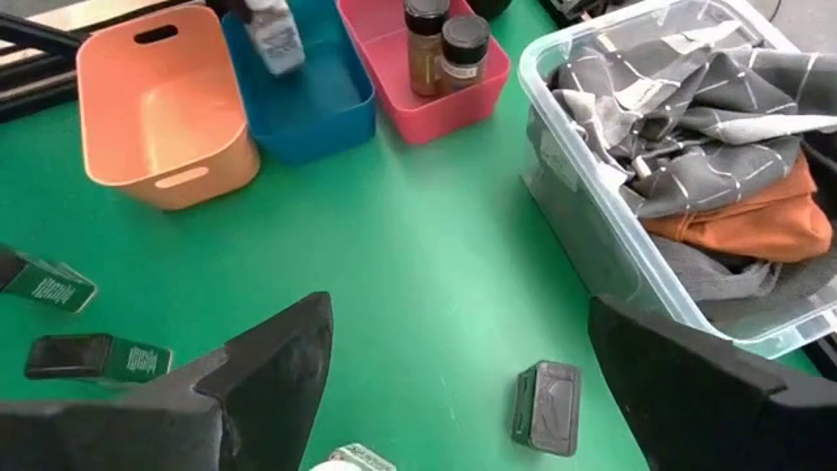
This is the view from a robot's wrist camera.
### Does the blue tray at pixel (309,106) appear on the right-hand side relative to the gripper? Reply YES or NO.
NO

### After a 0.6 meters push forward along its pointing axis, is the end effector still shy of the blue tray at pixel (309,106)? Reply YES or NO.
NO

